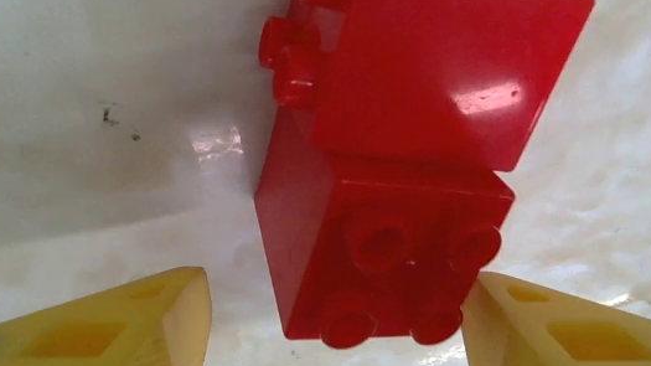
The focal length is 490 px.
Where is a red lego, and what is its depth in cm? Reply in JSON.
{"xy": [413, 50], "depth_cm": 6.9}
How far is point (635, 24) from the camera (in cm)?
11.8
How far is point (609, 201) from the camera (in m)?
0.146
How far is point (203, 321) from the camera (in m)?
0.090
